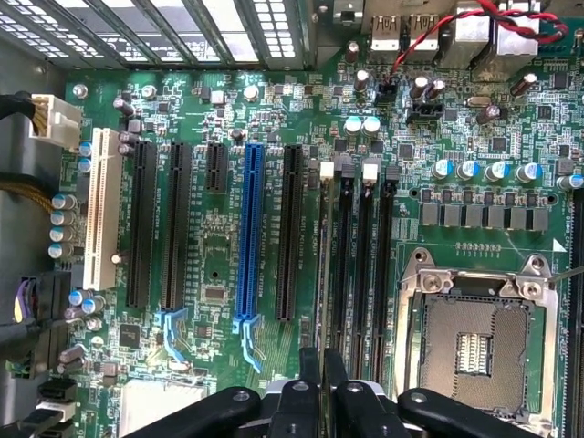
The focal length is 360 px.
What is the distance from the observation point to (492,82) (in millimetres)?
181

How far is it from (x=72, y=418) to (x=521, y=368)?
9.58 inches

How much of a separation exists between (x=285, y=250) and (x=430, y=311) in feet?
0.262

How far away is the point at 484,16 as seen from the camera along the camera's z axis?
15.5 centimetres

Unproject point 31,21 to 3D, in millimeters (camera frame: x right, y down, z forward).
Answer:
(-116, -90, 158)

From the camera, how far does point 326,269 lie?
0.185 metres

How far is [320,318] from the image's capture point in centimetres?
18.7

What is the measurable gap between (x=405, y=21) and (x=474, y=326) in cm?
15.4

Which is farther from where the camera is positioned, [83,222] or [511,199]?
[83,222]

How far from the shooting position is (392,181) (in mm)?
169

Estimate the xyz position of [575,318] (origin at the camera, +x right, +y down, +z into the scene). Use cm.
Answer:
(13.7, 4.6, 17.2)

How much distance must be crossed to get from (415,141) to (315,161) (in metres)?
0.053

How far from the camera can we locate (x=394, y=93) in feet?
0.572

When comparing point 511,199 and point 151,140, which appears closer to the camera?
point 511,199

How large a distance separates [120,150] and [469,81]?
18.6 centimetres

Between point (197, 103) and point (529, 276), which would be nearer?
point (529, 276)

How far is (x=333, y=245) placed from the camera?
18.8 centimetres

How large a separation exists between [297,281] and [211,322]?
0.053 metres

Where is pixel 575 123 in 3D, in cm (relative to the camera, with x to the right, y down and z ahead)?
(14.1, -5.0, 17.7)

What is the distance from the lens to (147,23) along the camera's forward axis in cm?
15.8

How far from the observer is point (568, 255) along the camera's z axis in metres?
0.176
